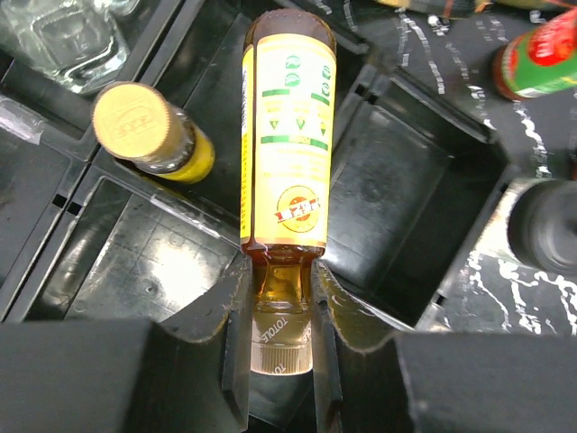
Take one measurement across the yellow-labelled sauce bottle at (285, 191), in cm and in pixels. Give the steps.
Actual size ~ 3.5 cm
Opposite edges: (241, 191), (328, 192)
Size in the image = sqrt((328 - 241)**2 + (192 - 191)**2) = 87 px
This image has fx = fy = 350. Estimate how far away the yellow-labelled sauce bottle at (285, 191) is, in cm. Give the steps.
Depth = focal length * actual size / size in the image = 350 * 3.5 / 87 = 14.1 cm
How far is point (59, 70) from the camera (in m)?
0.233
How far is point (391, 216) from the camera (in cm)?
31.1
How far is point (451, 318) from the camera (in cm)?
33.7
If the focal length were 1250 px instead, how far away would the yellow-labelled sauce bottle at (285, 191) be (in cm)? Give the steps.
Depth = focal length * actual size / size in the image = 1250 * 3.5 / 87 = 50.3 cm
